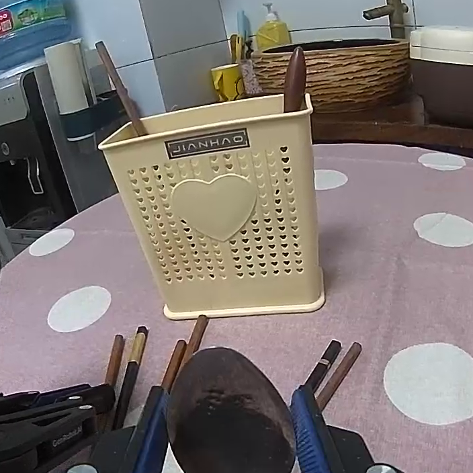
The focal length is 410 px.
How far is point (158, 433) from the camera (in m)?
0.102
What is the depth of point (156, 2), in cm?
84.0
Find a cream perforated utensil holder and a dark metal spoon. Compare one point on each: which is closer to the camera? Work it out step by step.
Cream perforated utensil holder: pixel (224, 216), depth ≈ 27.4 cm
Dark metal spoon: pixel (230, 429), depth ≈ 10.5 cm
Depths: 10.5 < 27.4
Answer: dark metal spoon
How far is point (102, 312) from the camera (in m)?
0.370
